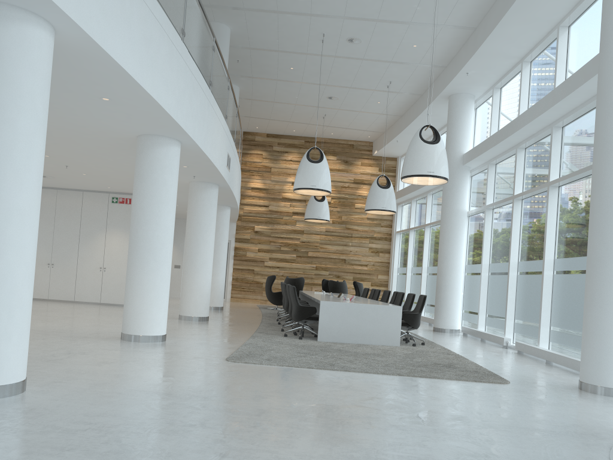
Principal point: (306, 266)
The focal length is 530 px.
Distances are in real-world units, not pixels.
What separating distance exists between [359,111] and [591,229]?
11.9 meters

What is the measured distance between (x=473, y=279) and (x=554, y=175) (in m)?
4.56

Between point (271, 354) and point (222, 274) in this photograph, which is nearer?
point (271, 354)

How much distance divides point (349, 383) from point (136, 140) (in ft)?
17.1

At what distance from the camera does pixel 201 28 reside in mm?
8263

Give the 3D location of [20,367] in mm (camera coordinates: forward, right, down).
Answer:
(4367, -2356, 828)

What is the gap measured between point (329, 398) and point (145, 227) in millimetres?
4289

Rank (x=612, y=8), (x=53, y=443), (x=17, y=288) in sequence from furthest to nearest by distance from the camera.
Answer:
1. (x=612, y=8)
2. (x=17, y=288)
3. (x=53, y=443)

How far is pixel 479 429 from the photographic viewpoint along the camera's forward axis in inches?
170

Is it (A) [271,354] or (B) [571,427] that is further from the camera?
(A) [271,354]

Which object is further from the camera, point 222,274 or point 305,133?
point 305,133

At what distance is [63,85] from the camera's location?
6025 millimetres

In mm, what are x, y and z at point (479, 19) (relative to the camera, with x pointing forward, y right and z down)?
(10944, 3560, -5096)

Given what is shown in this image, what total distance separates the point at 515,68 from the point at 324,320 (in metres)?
7.19

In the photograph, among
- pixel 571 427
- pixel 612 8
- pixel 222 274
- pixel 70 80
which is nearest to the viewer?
pixel 571 427

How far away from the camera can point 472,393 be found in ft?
19.0

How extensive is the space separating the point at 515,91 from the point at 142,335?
9673 millimetres

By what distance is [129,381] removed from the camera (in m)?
5.17

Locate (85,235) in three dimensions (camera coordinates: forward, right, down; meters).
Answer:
(14.48, -6.02, -0.85)

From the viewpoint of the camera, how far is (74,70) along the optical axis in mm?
5527

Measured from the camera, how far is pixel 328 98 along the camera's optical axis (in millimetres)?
16357

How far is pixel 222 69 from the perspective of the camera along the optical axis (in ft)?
33.7

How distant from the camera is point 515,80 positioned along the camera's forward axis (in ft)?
39.5
